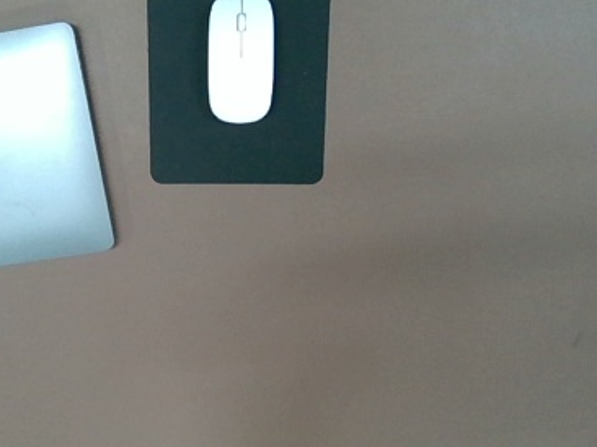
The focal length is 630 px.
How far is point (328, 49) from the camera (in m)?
0.577
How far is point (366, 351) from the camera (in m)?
0.649
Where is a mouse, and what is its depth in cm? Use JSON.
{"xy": [242, 15], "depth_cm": 55.5}
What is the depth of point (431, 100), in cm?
58.8
